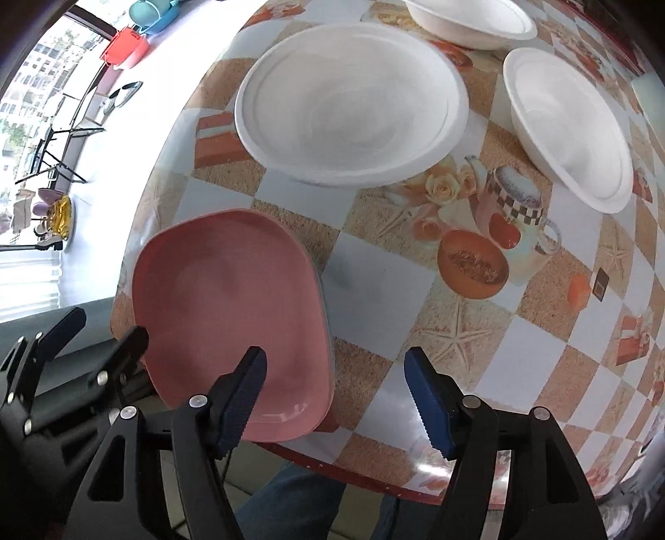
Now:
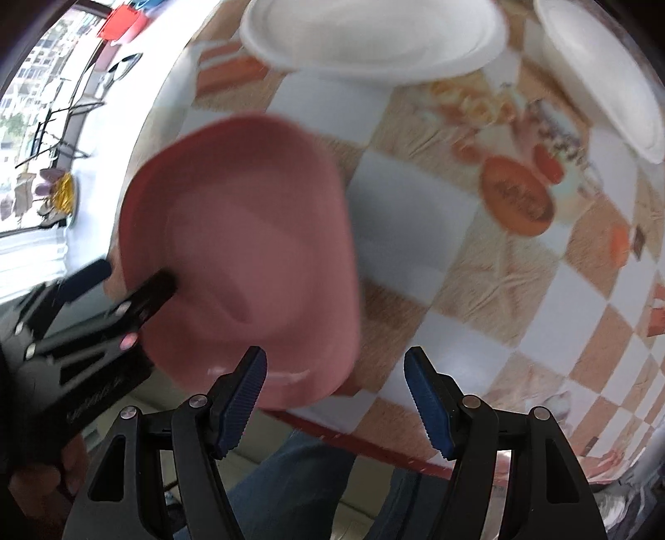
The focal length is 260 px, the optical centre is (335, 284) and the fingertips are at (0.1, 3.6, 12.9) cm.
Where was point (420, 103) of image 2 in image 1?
[387, 187]
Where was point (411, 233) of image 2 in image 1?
[377, 303]
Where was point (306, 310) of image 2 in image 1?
[290, 364]
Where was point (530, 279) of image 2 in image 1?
[484, 334]
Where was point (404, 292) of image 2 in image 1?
[372, 350]
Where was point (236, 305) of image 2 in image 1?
[232, 358]
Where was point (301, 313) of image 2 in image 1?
[286, 364]
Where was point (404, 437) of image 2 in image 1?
[379, 466]
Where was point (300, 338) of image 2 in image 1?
[285, 384]
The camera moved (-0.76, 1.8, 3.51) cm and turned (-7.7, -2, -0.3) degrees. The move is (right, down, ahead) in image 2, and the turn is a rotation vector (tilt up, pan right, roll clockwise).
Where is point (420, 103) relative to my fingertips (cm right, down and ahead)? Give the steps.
Same point in image 1: (387, 187)
Lens distortion: too large to triangulate
Depth ≈ 12.0 cm
Right of the camera ≈ 5.0 cm
Down from the camera ≈ -10.7 cm
From the fingertips = (right, down, depth) - fingertips = (5.0, -10.7, 12.0) - (0.1, 3.6, 12.9) = (4.9, -14.3, -0.9) cm
Between the fingers? no
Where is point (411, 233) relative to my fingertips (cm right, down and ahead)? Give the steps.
Same point in image 1: (377, 303)
Lens distortion: too large to triangulate
Depth ≈ 13.7 cm
Right of the camera ≈ 4.2 cm
Down from the camera ≈ -2.8 cm
From the fingertips = (right, down, depth) - fingertips = (4.2, -2.8, 13.7) - (0.1, 3.6, 12.9) = (4.1, -6.4, 0.8) cm
Between the fingers? no
